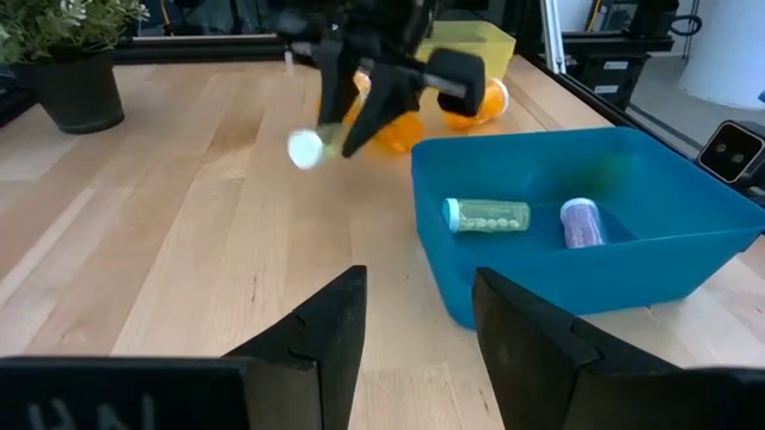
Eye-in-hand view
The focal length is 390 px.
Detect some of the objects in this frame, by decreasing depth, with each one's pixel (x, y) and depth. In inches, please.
- white cylindrical container: [726, 66], 91.8 in
- potted plant: [56, 49], 14.2 in
- blue plastic bin: [669, 225], 10.7 in

